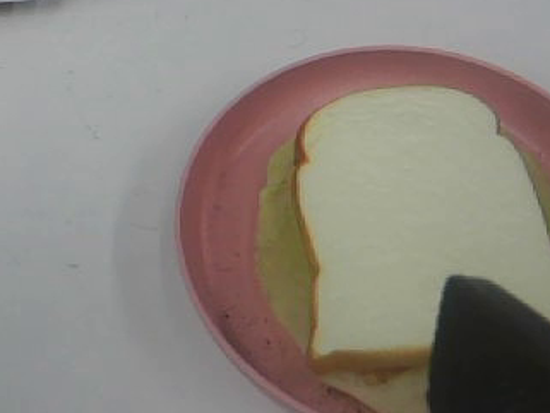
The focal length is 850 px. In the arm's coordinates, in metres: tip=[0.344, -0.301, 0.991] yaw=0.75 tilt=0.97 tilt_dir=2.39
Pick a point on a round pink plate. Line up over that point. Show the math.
Round pink plate: pixel (209, 206)
Where the gripper would land: below the image
Error right in the image ≈ -0.006 m
Error up in the image ≈ 0.167 m
Image right, in the arm's axes = (cos(yaw), sin(yaw)) = (cos(0.75), sin(0.75)) = (0.732, 0.682)
Image up, in the arm's axes = (-sin(yaw), cos(yaw)) = (-0.682, 0.732)
Move = error right · image right + error up · image up = -0.006 · (0.732, 0.682) + 0.167 · (-0.682, 0.732) = (-0.118, 0.118) m
Goal = tip + move = (0.344, -0.301) + (-0.118, 0.118) = (0.226, -0.183) m
Distance to move = √((-0.118)² + 0.118²) = 0.167 m
Lined up before the move (within 0.02 m)? 0.167 ≥ 0.02, so no
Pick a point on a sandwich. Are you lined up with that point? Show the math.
Sandwich: pixel (408, 206)
Where the gripper would land: below the image
Error right in the image ≈ 0.084 m
Error up in the image ≈ 0.140 m
Image right, in the arm's axes = (cos(yaw), sin(yaw)) = (cos(0.75), sin(0.75)) = (0.732, 0.682)
Image up, in the arm's axes = (-sin(yaw), cos(yaw)) = (-0.682, 0.732)
Move = error right · image right + error up · image up = 0.084 · (0.732, 0.682) + 0.140 · (-0.682, 0.732) = (-0.034, 0.160) m
Goal = tip + move = (0.344, -0.301) + (-0.034, 0.160) = (0.310, -0.141) m
Distance to move = √((-0.034)² + 0.160²) = 0.164 m
Lined up (within 0.02 m)? 0.164 ≥ 0.02, so no
